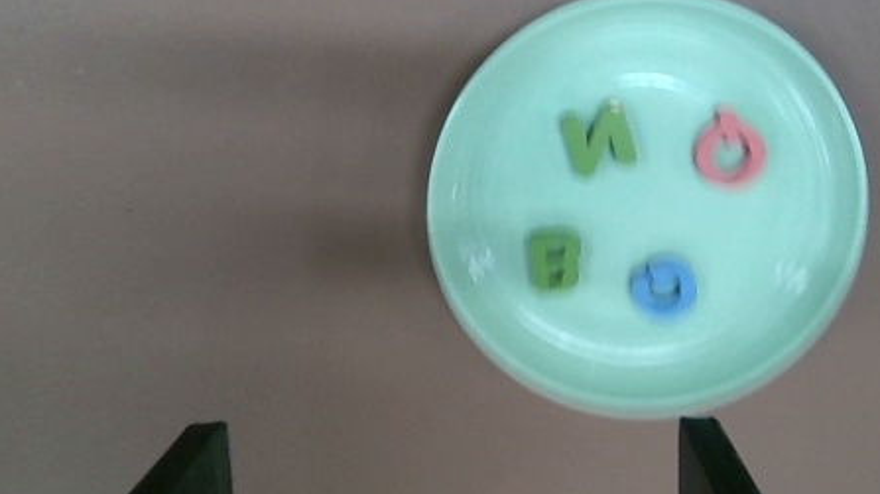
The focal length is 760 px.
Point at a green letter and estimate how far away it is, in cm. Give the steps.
Location: (585, 142)
Edge pixels: (567, 147), (628, 130)
Span in pixels = √((628 − 567)² + (147 − 130)²) = 63 px
Actual span ≈ 2.9 cm
Depth = focal length × actual span ÷ span in pixels = 760 × 2.9 ÷ 63 = 35.0 cm
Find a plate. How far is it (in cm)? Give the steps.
Location: (646, 201)
Edge pixels: (428, 202), (867, 202)
Span in pixels = 867 − 428 = 439 px
Actual span ≈ 20.1 cm
Depth = focal length × actual span ÷ span in pixels = 760 × 20.1 ÷ 439 = 34.8 cm
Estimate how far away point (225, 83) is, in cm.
36.7
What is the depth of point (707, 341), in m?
0.37
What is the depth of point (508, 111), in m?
0.36
